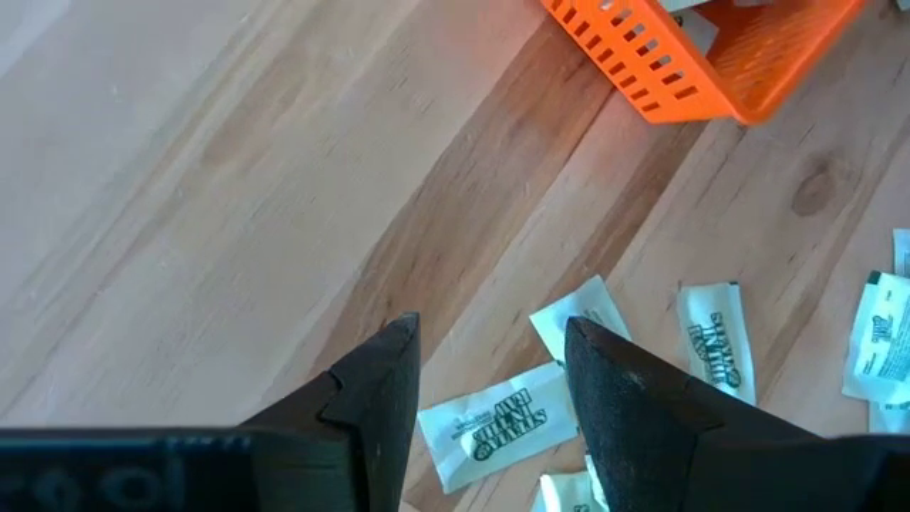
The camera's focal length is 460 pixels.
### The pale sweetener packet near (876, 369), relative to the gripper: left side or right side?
right

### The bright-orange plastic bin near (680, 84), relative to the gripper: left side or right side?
right

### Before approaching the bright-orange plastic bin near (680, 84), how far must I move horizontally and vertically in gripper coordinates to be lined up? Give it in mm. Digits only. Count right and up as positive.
[68, 59]

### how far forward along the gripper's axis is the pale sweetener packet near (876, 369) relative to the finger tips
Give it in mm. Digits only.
96

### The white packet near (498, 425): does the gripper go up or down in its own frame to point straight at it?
down

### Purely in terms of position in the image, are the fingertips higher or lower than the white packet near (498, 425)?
higher

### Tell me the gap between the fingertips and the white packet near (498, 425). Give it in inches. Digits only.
3.6

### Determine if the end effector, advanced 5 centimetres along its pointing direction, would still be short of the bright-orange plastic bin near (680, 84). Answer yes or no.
yes

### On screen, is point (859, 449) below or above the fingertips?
below

